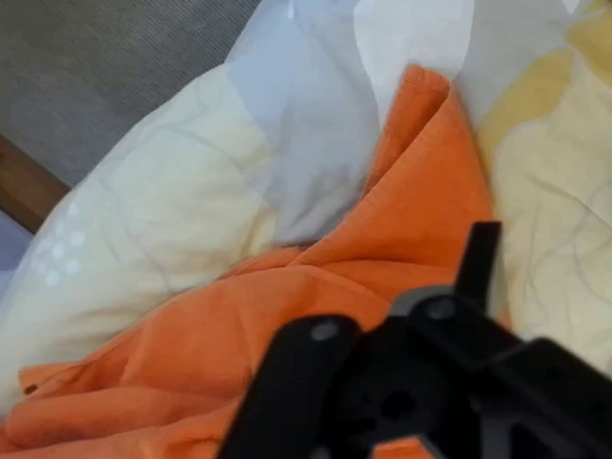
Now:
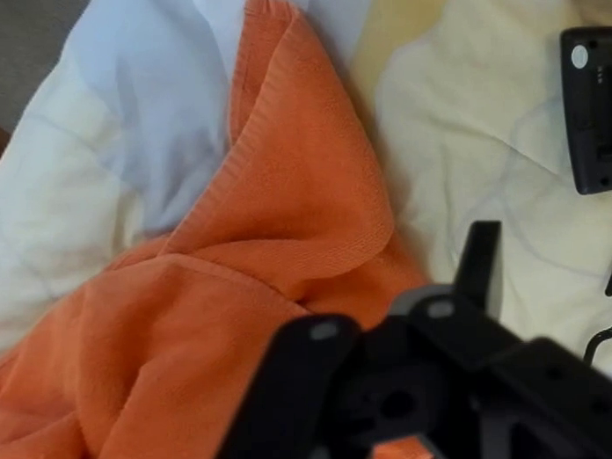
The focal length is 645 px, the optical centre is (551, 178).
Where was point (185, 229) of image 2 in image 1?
[323, 246]
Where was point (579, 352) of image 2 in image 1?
[607, 370]
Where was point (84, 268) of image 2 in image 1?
[207, 269]
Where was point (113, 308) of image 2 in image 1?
[271, 307]
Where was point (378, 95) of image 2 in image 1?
[496, 156]
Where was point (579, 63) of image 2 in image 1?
out of view
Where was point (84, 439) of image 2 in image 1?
hidden
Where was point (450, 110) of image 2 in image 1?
[549, 174]
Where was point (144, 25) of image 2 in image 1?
[315, 76]
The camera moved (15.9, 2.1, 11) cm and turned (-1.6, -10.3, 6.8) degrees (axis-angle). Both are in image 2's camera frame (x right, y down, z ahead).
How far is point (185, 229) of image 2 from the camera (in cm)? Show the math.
Match in image 1: (323, 246)
Lens distortion: small
Without the rotation = (323, 246) rotated by (1.6, 10.3, -6.8) degrees = (455, 244)
Parallax in x = 455 - 185 = 270 px
Pixels from centre = 455 - 551 = -96 px
Depth = (focal length * move right - pixels from centre * move ahead) / parallax = (645 * 15.9 - (-96) * 11) / 270 = (10255.5 - (-1056)) / 270 = 11311.5 / 270 = 41.9 cm
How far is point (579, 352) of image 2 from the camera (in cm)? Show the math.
Match in image 1: (607, 370)
Lens distortion: small
Without the rotation = (607, 370) rotated by (1.6, 10.3, -6.8) degrees = (748, 342)
Parallax in x = 748 - 579 = 169 px
Pixels from centre = 748 - 551 = 197 px
Depth = (focal length * move right - pixels from centre * move ahead) / parallax = (645 * 15.9 - 197 * 11) / 169 = (10255.5 - 2167) / 169 = 8088.5 / 169 = 47.9 cm
